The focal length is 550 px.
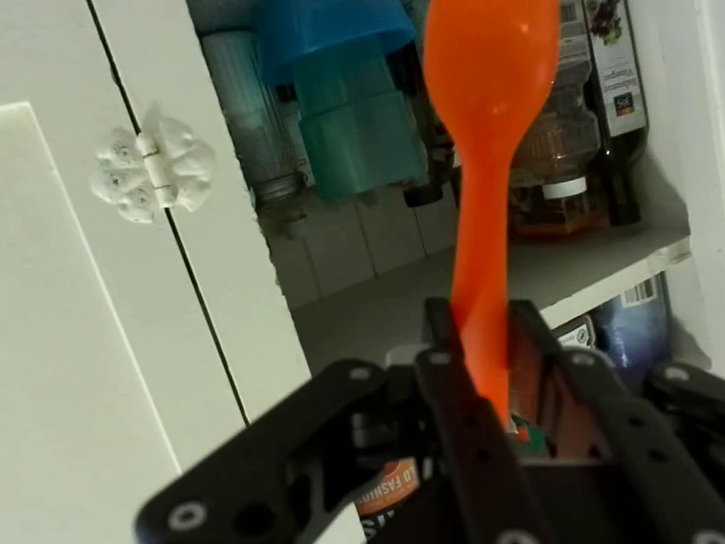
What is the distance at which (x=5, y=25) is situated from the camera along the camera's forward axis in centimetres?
26.5

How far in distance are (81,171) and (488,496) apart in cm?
27.5

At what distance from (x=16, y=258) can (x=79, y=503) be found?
136 mm

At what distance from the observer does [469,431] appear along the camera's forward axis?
0.094 meters

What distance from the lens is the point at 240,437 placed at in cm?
10.0

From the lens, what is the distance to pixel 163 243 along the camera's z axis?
307 millimetres

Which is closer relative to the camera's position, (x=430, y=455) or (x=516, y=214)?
(x=430, y=455)

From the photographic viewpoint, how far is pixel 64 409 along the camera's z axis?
29.6 cm

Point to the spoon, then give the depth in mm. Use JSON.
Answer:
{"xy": [488, 91], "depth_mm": 165}

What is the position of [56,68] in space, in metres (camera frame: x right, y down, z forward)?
(-0.149, -0.099, 0.275)

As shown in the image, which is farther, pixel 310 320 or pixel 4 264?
pixel 310 320

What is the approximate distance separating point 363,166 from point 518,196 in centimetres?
30.1

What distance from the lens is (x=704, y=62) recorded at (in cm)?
44.3

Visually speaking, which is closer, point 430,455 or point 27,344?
point 430,455

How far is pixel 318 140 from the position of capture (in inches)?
16.27

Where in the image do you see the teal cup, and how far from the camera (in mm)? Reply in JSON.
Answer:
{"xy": [360, 128], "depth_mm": 400}

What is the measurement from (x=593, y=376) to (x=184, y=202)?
0.814ft

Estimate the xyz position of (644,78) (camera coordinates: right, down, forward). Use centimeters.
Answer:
(27.0, -18.5, 52.5)

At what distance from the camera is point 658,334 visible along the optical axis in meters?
0.594
